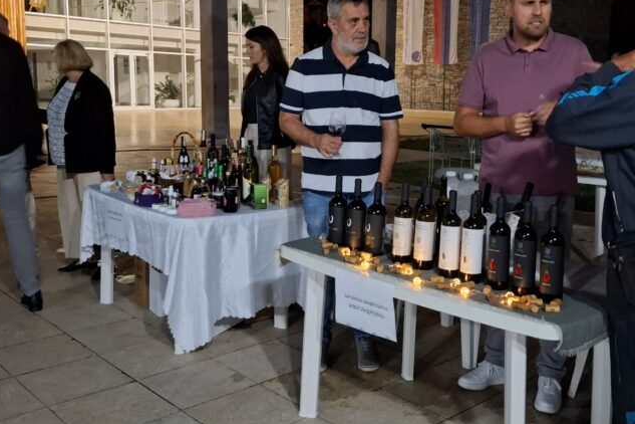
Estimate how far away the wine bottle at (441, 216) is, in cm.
268.8
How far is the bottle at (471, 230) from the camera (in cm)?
234.4
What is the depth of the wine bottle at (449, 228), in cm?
241.8
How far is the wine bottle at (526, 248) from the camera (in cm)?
220.1
